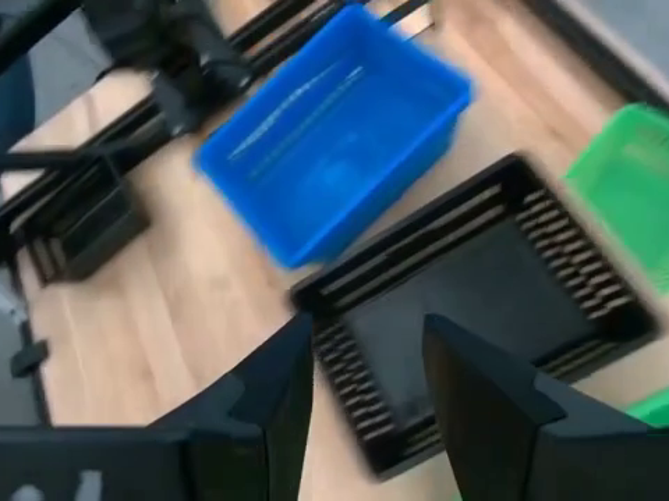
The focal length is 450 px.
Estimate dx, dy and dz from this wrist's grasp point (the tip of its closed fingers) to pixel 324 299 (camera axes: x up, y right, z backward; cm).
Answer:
(-1.3, -1.7, -18.3)

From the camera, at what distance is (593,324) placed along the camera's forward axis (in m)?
0.25

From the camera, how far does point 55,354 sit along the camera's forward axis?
0.57m

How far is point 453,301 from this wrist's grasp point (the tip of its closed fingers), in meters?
0.20

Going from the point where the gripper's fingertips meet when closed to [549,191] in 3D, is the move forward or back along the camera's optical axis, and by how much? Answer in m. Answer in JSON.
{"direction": "forward", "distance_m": 0.142}

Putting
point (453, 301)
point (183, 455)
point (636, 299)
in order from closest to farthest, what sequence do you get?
point (183, 455) → point (636, 299) → point (453, 301)

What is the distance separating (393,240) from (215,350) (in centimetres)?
30.6

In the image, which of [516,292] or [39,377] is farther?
[39,377]

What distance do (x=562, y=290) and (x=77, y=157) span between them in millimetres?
590

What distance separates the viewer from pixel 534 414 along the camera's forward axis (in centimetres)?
6.1

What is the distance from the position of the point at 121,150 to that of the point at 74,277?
179 mm

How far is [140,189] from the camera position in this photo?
618mm

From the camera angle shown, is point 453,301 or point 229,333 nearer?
point 453,301

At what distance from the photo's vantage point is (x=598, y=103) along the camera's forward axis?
447 mm

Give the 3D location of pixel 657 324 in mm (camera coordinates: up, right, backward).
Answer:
(-35, 151, -209)

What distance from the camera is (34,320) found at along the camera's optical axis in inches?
23.78

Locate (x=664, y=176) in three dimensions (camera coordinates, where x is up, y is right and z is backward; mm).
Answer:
(67, 296, -401)

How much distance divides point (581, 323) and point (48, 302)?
2.088 feet

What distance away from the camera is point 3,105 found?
0.80m

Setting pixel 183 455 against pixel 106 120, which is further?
pixel 106 120

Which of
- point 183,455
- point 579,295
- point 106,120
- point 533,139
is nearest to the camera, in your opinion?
point 183,455

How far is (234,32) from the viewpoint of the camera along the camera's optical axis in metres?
0.60

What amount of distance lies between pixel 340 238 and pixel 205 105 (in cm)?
36.3

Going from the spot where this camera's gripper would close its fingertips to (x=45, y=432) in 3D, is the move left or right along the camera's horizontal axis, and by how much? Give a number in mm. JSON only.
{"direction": "left", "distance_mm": 32}

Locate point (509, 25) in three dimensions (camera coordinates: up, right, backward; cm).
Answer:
(25.3, 19.7, -50.6)

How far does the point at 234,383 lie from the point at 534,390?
45mm

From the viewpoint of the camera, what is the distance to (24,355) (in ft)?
1.90
